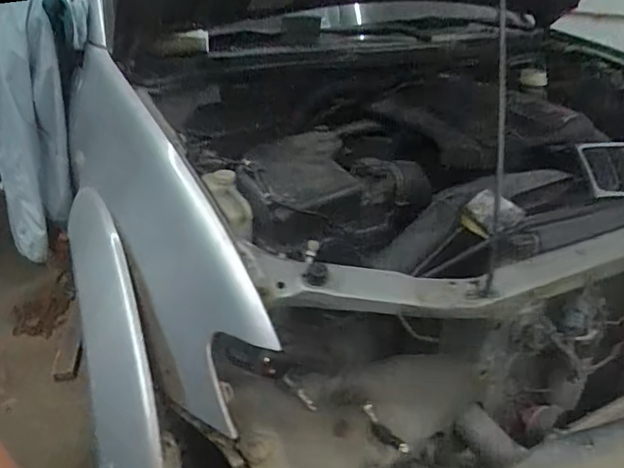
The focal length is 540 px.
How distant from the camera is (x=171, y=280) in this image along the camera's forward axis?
2.967 feet

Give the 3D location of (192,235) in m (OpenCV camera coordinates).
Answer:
(-0.193, 0.003, 0.865)

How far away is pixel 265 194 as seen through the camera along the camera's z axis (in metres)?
0.89

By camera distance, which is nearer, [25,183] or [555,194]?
[555,194]

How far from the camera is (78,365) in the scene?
2.09 metres

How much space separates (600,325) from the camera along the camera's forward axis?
86.3cm

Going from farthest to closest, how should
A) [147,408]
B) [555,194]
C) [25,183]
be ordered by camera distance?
[25,183] > [555,194] > [147,408]

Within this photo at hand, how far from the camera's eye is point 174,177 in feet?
3.01

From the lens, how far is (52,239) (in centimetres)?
150.5

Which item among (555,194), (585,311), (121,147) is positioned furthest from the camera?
(121,147)

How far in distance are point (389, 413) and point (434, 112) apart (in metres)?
0.56

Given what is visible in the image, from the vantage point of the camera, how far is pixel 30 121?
139.9 cm

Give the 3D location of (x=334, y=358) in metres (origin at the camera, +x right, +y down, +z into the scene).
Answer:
(0.037, 0.210, 0.907)

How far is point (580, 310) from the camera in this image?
83.7cm

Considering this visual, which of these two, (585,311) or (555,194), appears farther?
(555,194)

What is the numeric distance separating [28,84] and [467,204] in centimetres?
114.9

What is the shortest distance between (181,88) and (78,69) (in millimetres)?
262

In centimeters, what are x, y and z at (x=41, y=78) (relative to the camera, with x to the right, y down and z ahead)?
(-68.5, -39.4, 136.3)

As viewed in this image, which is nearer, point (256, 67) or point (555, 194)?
point (555, 194)

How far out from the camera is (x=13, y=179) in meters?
1.48

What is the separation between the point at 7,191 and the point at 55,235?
188 millimetres

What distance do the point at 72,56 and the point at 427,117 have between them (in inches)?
34.74

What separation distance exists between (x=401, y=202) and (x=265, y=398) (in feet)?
1.38
